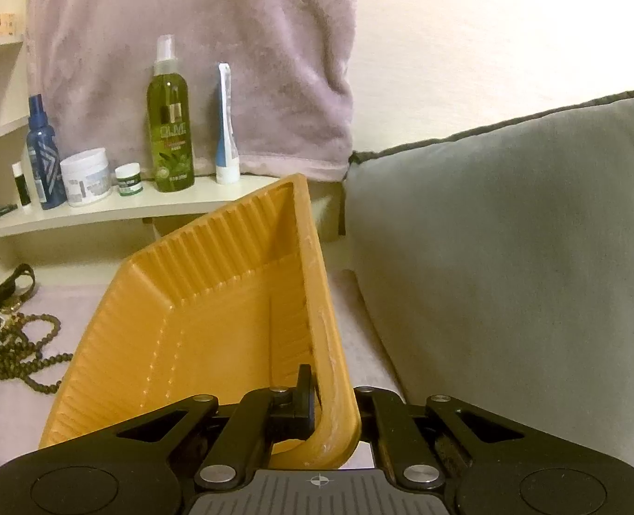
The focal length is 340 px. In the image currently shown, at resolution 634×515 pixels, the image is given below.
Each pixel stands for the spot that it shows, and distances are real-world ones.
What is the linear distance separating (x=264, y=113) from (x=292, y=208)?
0.514 feet

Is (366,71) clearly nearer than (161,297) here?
No

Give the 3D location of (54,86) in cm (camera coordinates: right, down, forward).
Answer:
(-32.4, -22.4, 30.3)

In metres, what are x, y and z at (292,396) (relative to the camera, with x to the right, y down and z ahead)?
(-0.007, 0.041, 0.097)

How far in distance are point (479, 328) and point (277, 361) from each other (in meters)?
0.127

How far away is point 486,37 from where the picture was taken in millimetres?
360

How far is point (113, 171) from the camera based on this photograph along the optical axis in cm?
37.6

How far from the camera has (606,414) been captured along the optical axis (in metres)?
0.127

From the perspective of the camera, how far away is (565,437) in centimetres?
14.3

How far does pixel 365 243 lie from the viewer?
31.3 centimetres

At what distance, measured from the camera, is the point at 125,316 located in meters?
0.246

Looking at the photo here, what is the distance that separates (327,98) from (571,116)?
25.8cm

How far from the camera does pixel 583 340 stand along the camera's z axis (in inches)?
5.67

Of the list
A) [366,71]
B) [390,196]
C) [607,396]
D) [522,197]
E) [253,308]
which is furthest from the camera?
[366,71]

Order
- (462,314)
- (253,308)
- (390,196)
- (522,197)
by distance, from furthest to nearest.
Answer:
1. (390,196)
2. (253,308)
3. (462,314)
4. (522,197)

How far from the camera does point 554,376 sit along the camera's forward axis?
6.07 inches

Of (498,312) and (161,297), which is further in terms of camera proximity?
(161,297)

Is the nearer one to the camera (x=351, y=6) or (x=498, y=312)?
(x=498, y=312)

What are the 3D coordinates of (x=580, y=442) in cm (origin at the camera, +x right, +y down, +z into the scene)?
(15.2, 10.1, 13.5)

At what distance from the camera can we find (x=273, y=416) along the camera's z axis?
85 mm

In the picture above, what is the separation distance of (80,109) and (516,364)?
496mm

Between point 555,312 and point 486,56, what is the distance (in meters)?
0.385

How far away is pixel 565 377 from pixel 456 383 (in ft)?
0.248
